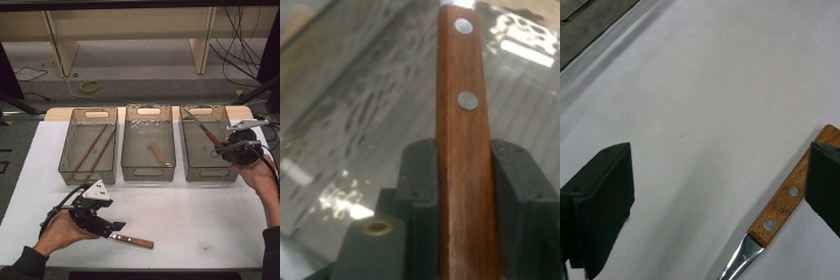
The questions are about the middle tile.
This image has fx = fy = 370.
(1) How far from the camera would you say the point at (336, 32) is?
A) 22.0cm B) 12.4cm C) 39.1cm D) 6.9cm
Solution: A
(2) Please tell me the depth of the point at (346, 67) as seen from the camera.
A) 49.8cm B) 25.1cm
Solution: B
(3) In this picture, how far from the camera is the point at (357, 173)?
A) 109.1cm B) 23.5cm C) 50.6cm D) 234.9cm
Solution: B
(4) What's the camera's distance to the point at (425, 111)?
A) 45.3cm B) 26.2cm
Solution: B
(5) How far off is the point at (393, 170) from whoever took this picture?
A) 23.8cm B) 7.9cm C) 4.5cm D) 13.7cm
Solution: A
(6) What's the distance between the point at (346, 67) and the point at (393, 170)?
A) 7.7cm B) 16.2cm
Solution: A
